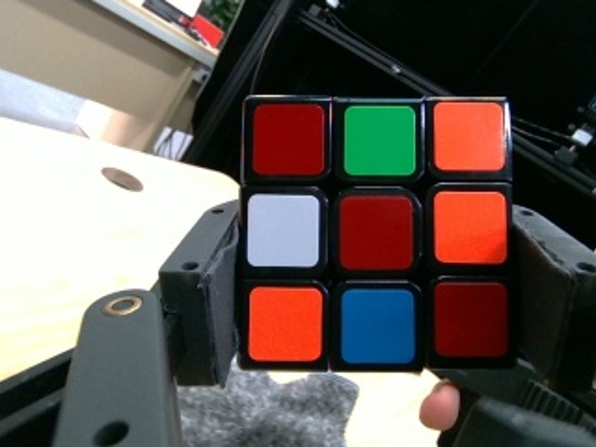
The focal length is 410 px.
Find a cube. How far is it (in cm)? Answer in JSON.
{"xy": [379, 231], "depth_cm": 9.0}
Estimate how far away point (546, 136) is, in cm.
114.9
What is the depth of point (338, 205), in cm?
9.1
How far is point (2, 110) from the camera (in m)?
1.746
